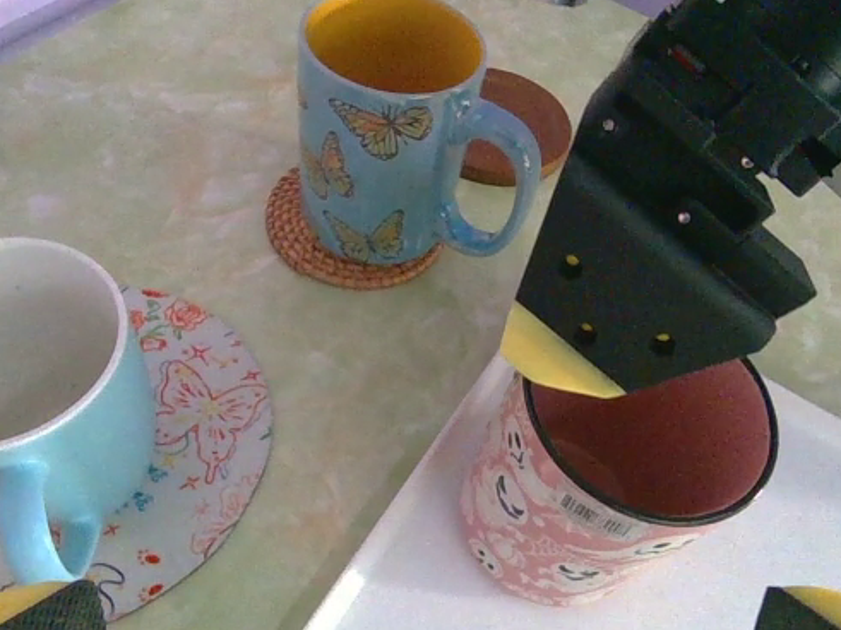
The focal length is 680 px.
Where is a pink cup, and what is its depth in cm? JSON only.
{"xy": [586, 490], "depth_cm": 20.0}
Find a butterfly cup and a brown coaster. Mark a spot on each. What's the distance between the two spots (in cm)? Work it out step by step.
Butterfly cup: at (393, 62), depth ≈ 34.3 cm
Brown coaster: at (293, 238), depth ≈ 38.1 cm
Gap across the image ≈ 10.1 cm
Depth gap = 38.1 − 34.3 = 3.8 cm
Distance = √(gap across the image² + depth gap²) = √(10.1² + 3.8²) = 10.8 cm
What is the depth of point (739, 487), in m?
0.22
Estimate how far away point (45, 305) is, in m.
0.25
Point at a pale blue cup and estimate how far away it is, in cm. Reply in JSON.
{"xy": [9, 374], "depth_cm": 27.8}
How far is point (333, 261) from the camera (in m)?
0.38
